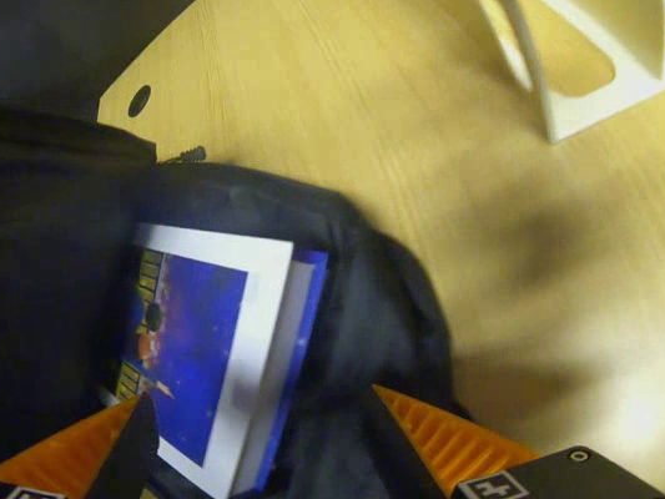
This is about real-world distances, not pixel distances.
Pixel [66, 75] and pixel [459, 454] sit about 28.7 inches from each other.
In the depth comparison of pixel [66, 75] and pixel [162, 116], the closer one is pixel [162, 116].
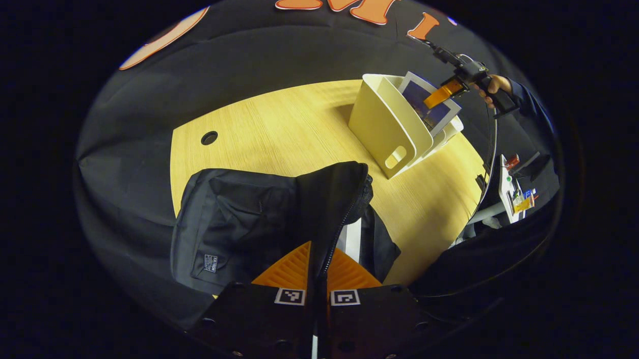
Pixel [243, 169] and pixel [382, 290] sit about 14.3 inches from each other.
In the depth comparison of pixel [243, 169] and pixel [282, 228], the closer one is pixel [282, 228].
